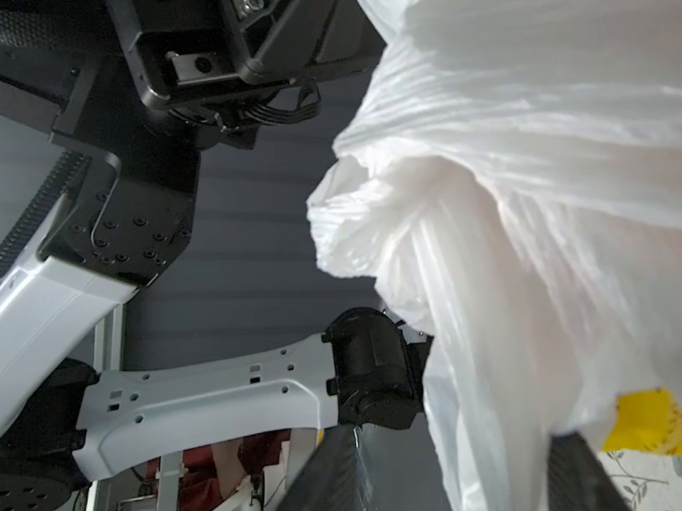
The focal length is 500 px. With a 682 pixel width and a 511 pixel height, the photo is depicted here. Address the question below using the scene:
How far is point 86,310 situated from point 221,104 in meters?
0.173

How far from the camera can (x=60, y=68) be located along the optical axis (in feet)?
0.795

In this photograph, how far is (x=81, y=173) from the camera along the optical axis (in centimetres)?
31.2

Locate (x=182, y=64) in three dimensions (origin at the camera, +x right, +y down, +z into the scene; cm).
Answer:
(-5.3, -6.3, 18.2)

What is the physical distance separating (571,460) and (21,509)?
1.544ft

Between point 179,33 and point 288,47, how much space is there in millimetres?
39

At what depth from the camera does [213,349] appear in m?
0.818

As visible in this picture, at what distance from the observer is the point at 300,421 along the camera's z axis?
487 millimetres

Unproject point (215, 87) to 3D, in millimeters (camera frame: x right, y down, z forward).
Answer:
(-44, -58, 190)

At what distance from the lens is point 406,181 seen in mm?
98

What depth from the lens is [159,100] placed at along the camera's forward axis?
0.597 ft

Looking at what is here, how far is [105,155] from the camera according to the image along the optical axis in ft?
0.892

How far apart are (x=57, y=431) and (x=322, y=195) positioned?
402 mm

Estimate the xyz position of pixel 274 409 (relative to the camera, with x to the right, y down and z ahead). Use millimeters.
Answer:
(-49, 118, 474)

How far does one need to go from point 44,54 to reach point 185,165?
0.242 feet

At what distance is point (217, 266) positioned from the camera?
768 mm

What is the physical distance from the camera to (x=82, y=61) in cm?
24.1
